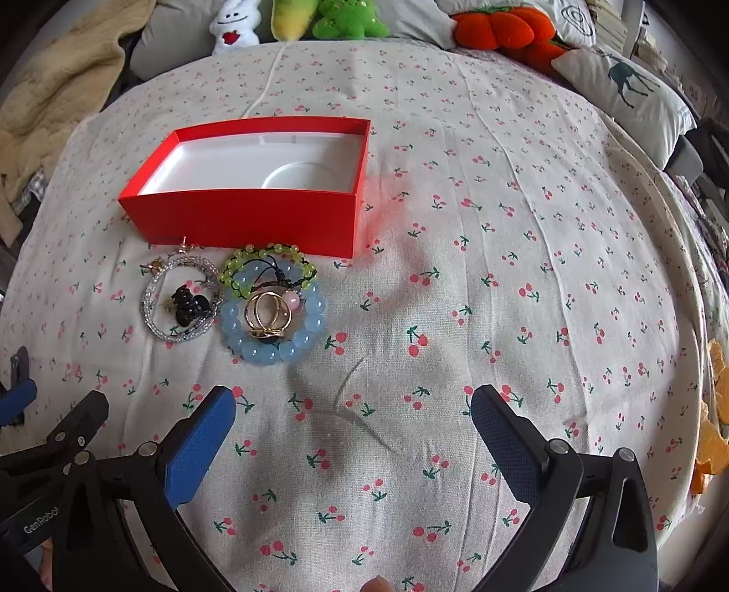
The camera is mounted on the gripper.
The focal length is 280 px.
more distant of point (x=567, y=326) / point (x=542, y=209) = point (x=542, y=209)
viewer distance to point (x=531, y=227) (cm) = 19.7
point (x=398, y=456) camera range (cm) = 12.2
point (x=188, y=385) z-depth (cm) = 14.2
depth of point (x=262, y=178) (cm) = 17.4
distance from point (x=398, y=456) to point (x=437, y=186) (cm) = 20.5
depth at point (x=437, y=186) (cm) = 21.6
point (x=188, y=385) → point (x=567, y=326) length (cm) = 25.7
